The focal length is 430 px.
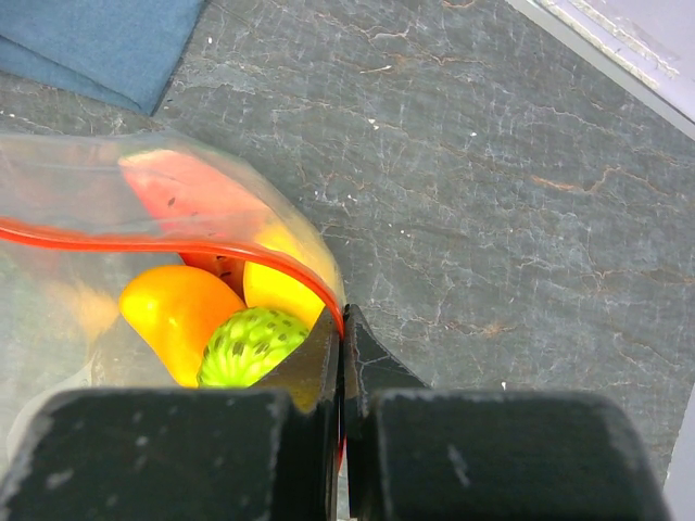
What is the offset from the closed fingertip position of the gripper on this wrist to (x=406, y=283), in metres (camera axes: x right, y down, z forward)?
(0.058, 0.004, 0.254)

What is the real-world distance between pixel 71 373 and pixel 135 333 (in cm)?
5.5

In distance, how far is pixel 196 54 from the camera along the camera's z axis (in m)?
0.370

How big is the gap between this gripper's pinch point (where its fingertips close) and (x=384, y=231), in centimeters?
25.9

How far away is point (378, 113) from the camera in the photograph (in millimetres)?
410

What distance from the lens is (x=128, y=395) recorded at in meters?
0.035

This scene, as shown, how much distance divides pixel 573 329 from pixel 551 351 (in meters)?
0.037

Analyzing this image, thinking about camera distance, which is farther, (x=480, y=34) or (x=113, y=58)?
(x=480, y=34)

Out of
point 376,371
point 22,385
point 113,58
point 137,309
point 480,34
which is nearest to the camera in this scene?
point 376,371

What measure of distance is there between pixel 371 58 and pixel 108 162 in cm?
25.9

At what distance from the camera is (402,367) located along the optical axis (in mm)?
91

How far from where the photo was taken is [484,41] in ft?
1.472

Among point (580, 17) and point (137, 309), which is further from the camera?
point (580, 17)

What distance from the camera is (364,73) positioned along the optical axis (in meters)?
0.410

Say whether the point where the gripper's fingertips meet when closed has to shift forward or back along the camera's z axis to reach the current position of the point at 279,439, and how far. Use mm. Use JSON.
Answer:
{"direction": "back", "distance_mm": 114}

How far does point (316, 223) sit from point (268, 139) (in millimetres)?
86

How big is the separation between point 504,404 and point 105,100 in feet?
1.318

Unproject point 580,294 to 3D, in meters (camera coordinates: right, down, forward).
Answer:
(0.251, 0.035, 0.454)

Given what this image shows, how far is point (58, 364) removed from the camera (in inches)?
12.76

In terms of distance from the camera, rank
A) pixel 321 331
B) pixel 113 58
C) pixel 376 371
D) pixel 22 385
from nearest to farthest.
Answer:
pixel 376 371 < pixel 321 331 < pixel 22 385 < pixel 113 58

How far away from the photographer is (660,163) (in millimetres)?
499

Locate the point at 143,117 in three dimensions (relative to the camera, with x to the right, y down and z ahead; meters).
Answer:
(-0.172, -0.122, 0.355)

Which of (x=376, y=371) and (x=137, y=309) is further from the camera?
(x=137, y=309)

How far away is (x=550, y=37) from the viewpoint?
0.472 m

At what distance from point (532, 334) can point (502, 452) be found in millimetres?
446

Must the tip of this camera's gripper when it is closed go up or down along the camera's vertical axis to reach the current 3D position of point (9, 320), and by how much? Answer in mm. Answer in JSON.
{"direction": "down", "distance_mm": 28}

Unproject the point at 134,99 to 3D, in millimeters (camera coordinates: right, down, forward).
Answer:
(-173, -132, 341)
